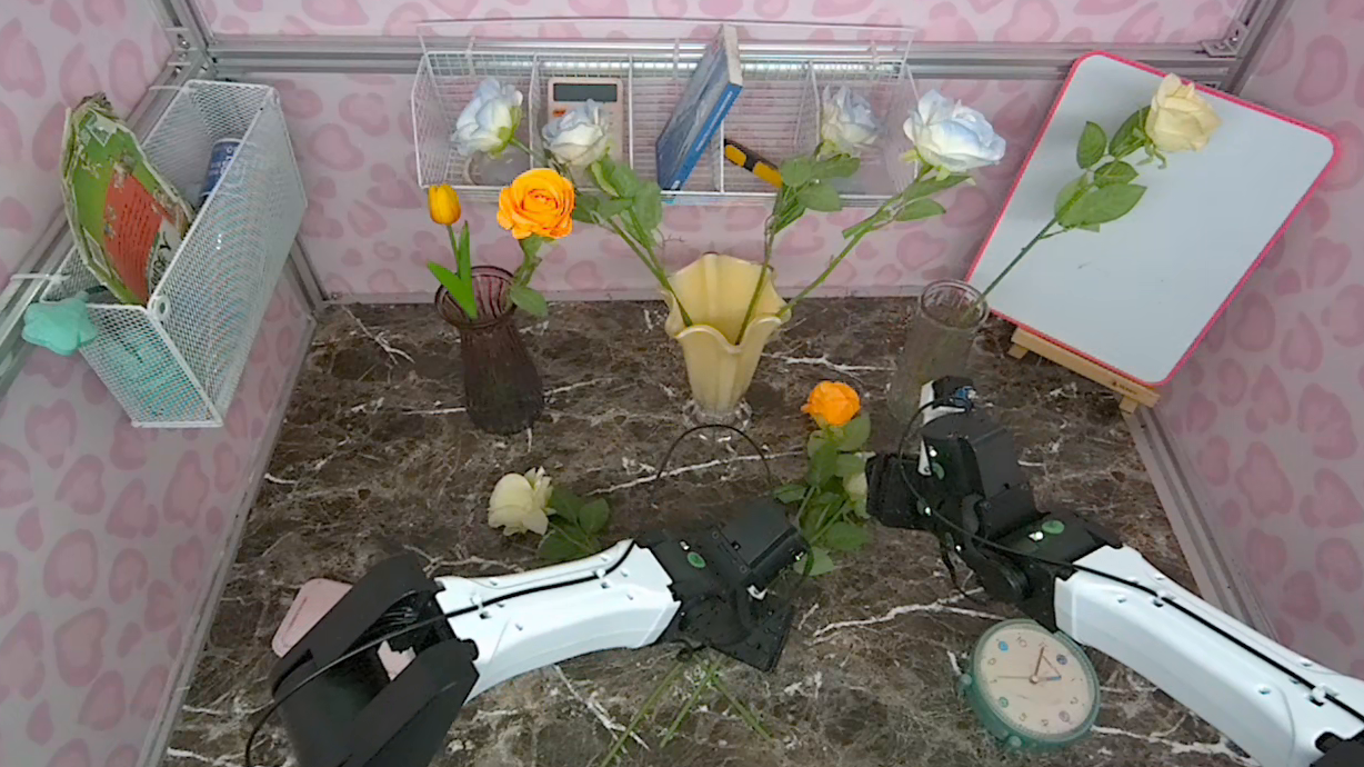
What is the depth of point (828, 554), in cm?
96.6
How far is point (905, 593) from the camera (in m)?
0.939
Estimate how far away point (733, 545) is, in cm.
67.7
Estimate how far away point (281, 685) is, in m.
0.489
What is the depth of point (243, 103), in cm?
100.9
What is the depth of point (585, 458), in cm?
105.8
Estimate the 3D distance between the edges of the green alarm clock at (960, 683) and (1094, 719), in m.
0.130
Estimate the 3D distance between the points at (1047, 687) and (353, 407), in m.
0.891
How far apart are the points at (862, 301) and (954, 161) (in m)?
0.517
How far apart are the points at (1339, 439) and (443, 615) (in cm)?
91.7
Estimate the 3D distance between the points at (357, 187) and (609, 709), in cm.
74.6
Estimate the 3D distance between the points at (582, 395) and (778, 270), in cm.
33.0
